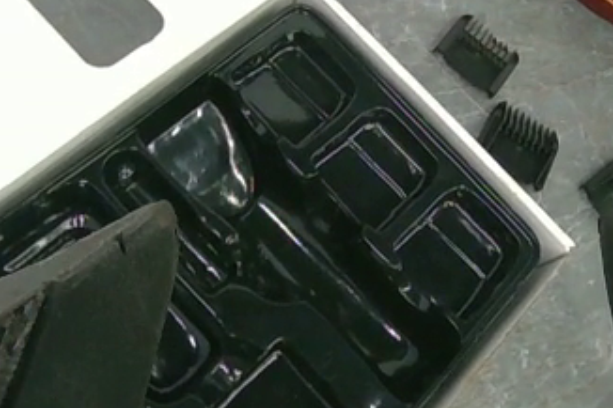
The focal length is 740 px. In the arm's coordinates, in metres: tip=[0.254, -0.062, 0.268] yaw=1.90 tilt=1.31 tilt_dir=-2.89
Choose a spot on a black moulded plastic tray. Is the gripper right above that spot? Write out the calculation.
Black moulded plastic tray: pixel (350, 264)
Where the gripper would land: (259, 349)
Offset right in the image ≈ 0.045 m
Offset up in the image ≈ 0.045 m
Image right, in the arm's axes = (cos(yaw), sin(yaw)) = (cos(1.90), sin(1.90)) = (-0.323, 0.946)
Image up, in the arm's axes = (-sin(yaw), cos(yaw)) = (-0.946, -0.323)
Move = offset right × image right + offset up × image up = 0.045 × (-0.323, 0.946) + 0.045 × (-0.946, -0.323) = (-0.057, 0.028) m
New position = tip + move = (0.254, -0.062) + (-0.057, 0.028) = (0.197, -0.034) m
Distance to move = √((-0.057)² + 0.028²) = 0.064 m
Lined up (within 0.02 m)? 0.064 ≥ 0.02, so no
